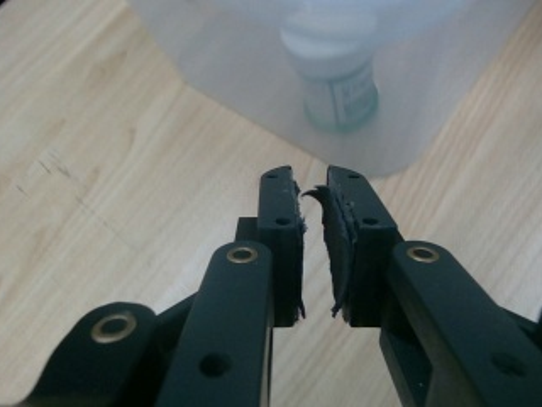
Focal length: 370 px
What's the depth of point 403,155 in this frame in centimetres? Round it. 18cm
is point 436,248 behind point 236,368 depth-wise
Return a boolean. true
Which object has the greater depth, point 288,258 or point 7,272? point 7,272
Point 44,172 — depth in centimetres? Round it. 24cm
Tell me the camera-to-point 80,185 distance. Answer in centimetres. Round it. 23cm
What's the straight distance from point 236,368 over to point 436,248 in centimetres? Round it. 5cm
